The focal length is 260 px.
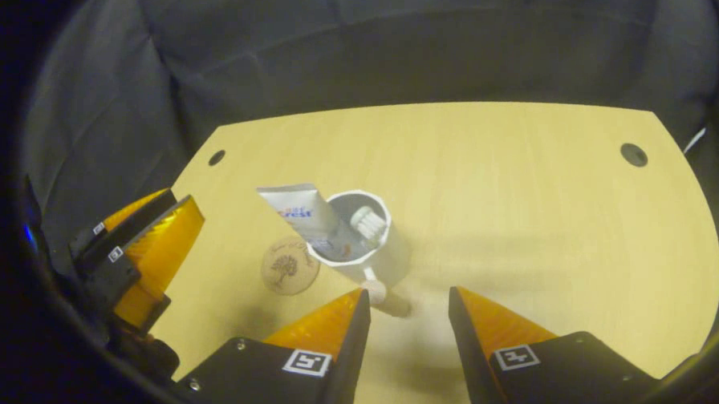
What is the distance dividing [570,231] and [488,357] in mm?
249

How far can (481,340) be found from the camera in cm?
8.3

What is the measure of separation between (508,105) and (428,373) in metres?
0.47

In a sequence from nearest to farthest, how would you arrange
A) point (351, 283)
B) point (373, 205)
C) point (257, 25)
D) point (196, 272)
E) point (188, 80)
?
point (373, 205)
point (351, 283)
point (196, 272)
point (257, 25)
point (188, 80)

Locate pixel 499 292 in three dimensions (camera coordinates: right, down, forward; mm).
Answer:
(135, 104, 221)

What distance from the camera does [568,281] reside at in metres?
0.20

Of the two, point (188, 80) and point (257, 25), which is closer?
point (257, 25)

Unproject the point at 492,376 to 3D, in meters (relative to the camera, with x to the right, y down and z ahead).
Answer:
(0.039, 0.065, 0.059)

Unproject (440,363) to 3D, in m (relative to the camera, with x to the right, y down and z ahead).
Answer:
(0.069, 0.174, 0.196)

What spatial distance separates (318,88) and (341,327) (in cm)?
57.9

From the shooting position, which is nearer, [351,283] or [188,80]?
[351,283]

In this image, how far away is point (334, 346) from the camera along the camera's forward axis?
90 millimetres

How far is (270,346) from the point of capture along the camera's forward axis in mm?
80

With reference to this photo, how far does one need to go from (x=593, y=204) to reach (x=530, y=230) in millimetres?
100

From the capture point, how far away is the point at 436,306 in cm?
23.5

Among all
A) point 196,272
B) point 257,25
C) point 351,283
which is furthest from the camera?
point 257,25

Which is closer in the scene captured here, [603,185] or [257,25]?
[603,185]

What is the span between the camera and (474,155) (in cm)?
34.1

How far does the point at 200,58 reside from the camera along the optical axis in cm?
53.3

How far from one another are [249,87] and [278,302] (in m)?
0.60

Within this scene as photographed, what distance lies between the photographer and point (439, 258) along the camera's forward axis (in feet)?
0.88

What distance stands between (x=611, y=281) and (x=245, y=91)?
0.85 metres

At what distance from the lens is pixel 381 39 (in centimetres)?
40.4
